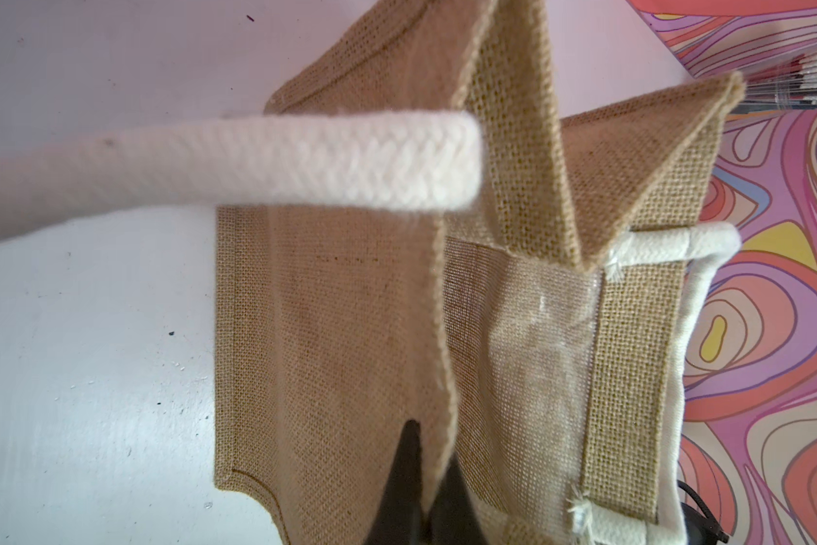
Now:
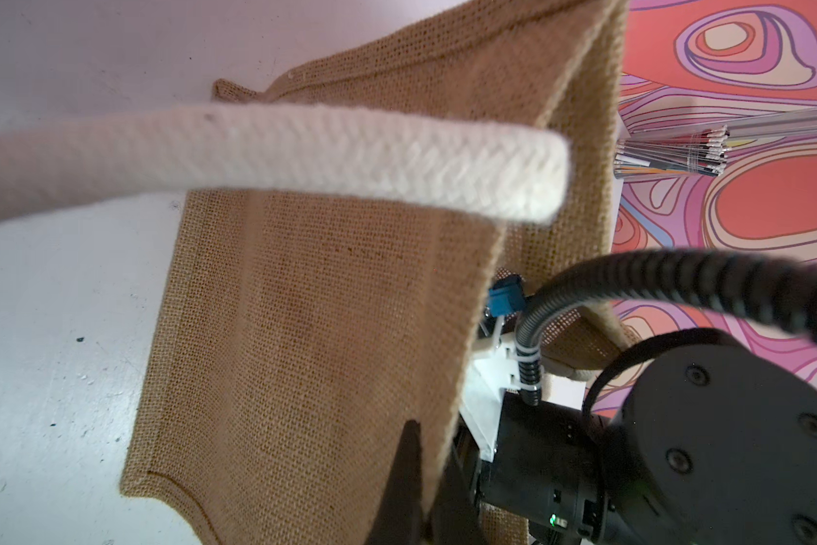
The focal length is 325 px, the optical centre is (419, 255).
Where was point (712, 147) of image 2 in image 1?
[807, 74]
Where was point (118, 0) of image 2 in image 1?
[172, 53]
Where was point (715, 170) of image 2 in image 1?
[816, 101]
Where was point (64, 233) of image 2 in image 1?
[152, 247]
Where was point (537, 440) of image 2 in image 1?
moved
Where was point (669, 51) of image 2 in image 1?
out of view
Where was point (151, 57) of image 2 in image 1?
[201, 94]
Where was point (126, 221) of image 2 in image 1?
[195, 233]
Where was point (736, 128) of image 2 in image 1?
out of view
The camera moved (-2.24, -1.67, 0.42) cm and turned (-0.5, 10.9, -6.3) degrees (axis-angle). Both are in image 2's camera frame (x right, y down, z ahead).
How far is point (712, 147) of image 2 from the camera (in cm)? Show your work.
Match in image 1: (807, 74)
Lens distortion: small, but non-square pixels can throw off triangulation
Depth ≈ 59.8 cm
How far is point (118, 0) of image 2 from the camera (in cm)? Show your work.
Match in image 1: (172, 53)
Lens distortion: small, but non-square pixels can throw off triangulation
Depth ≈ 17.4 cm
